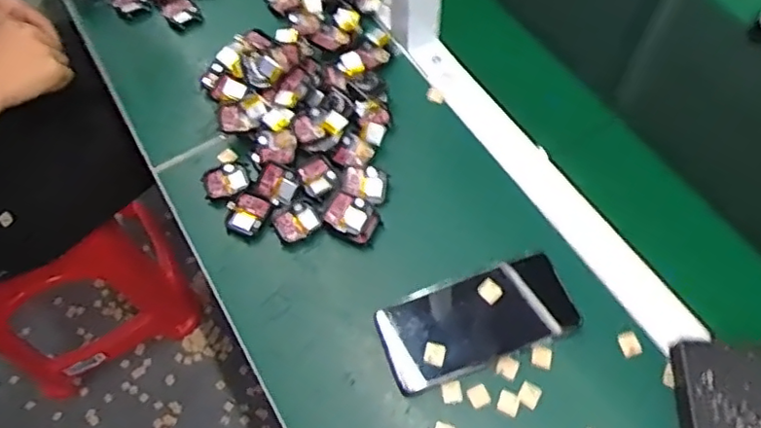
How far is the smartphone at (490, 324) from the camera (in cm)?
51.6
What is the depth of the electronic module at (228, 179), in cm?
59.9
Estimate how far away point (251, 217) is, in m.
0.57
